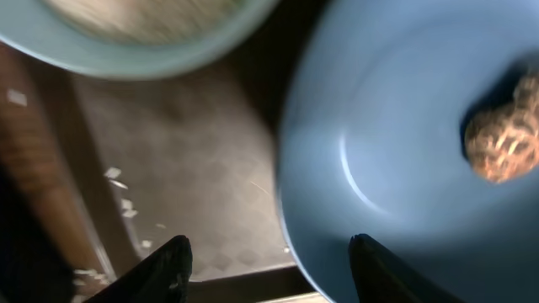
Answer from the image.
Seen from the wrist camera, the white bowl near <36, 33> sits off the gripper axis vertically, at 68 mm up.
With the gripper as reference, the white bowl near <36, 33> sits to the left.
The remaining forward travel before the fingers are even with the white bowl near <36, 33> is 36 mm.
